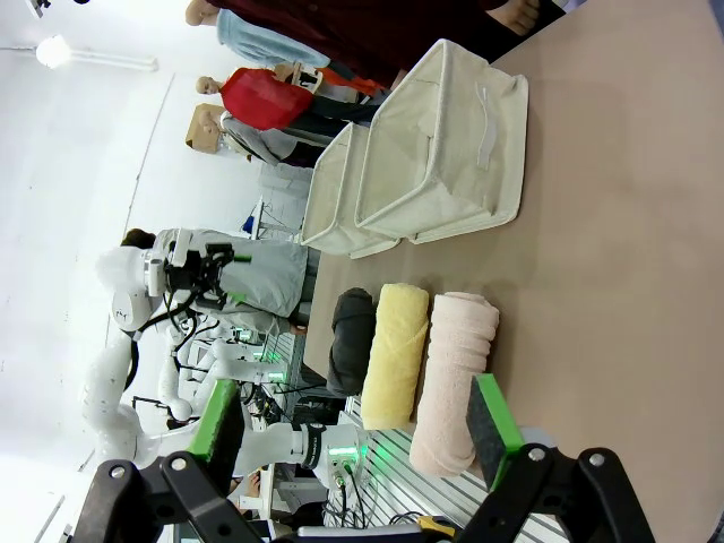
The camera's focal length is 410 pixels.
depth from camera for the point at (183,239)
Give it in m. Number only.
0.774
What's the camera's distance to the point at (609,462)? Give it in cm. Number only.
9.0
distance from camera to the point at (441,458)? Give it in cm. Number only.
42.6
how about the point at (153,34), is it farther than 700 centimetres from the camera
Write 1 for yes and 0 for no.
0
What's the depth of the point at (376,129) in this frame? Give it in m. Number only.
0.704
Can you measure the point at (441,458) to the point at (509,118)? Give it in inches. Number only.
16.8
